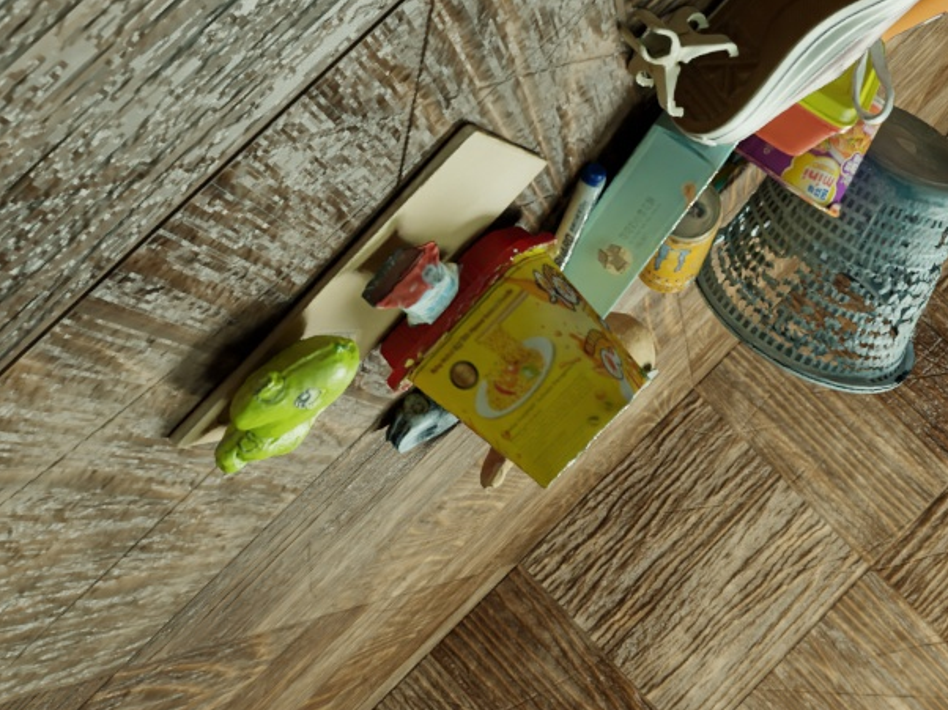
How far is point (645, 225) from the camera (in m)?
0.924
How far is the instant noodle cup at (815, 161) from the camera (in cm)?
114.7
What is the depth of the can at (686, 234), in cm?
116.4
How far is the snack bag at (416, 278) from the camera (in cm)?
73.0
